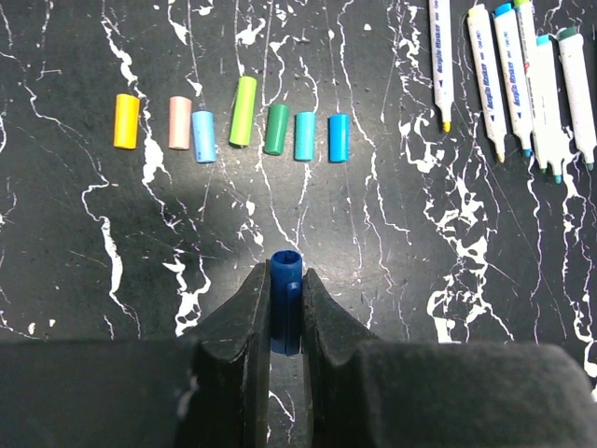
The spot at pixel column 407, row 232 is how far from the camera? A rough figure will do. approximately 272 millimetres
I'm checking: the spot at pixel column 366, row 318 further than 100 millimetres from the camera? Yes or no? yes
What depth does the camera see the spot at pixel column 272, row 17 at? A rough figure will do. approximately 234 millimetres
